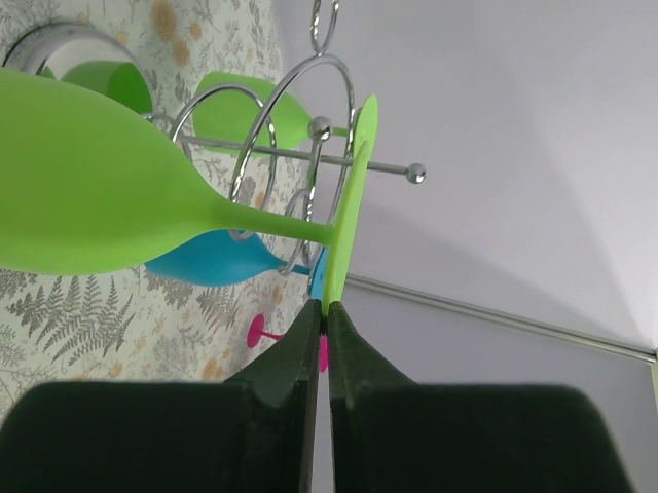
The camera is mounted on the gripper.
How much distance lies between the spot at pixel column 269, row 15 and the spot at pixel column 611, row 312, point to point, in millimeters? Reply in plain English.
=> As the crow flies, the spot at pixel column 269, row 15 to the spot at pixel column 611, row 312 is 1020 millimeters.
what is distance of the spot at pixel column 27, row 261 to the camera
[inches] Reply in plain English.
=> From the viewpoint of this photo, the spot at pixel column 27, row 261 is 5.5 inches away.
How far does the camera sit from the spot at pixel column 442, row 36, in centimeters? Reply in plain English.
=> From the viewpoint of this photo, the spot at pixel column 442, row 36 is 59.6 centimeters away.
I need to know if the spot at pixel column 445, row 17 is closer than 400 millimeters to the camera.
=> Nope
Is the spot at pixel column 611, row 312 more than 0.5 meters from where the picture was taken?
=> Yep
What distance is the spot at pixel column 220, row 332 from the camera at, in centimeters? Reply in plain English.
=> The distance between the lens and the spot at pixel column 220, row 332 is 71.2 centimeters.
